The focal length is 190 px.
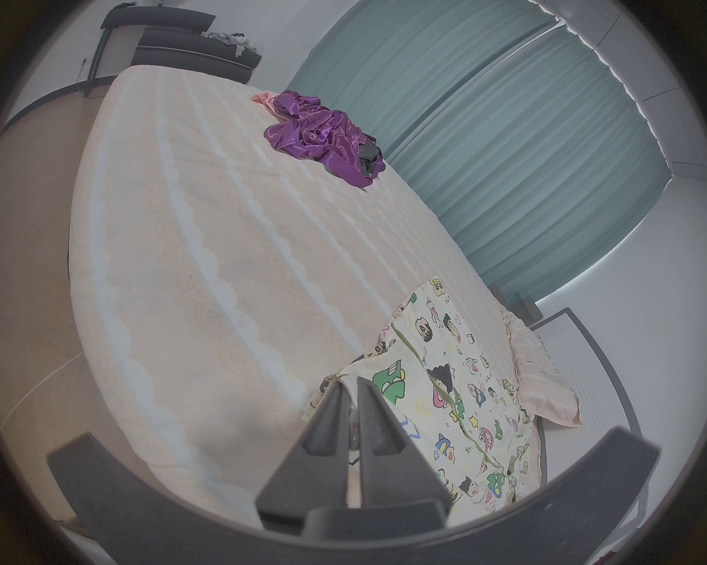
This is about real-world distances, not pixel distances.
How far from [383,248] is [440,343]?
7.32 inches

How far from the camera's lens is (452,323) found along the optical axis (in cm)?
34.9

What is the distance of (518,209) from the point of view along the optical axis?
3.610ft

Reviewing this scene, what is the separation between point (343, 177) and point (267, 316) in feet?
1.251

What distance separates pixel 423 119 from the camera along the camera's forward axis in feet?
3.760

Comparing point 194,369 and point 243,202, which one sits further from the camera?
point 243,202

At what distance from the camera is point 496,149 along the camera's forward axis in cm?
100.8

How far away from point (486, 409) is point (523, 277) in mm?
1561

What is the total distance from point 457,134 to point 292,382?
1.745 m

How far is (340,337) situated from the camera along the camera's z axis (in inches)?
6.75

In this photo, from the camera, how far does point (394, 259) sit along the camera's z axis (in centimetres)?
33.6

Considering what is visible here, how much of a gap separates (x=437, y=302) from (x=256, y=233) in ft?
1.082

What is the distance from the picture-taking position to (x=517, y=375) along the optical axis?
553 millimetres

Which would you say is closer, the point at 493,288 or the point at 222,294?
the point at 222,294

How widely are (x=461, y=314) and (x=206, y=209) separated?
51.9cm

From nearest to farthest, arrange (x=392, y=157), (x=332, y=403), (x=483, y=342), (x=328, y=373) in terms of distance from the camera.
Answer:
(x=332, y=403) → (x=328, y=373) → (x=483, y=342) → (x=392, y=157)

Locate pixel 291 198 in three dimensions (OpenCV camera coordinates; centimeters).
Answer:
(-8.2, -11.4, 23.9)

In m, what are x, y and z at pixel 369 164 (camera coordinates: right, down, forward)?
(0.056, -0.380, 0.555)

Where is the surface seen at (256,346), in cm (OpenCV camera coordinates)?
(-6.5, 4.3, 11.8)

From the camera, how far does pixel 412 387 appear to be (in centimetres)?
17.8

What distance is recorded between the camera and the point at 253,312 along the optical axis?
0.428ft

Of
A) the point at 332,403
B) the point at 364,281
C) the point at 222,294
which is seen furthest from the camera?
the point at 364,281

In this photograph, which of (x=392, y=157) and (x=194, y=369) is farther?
(x=392, y=157)
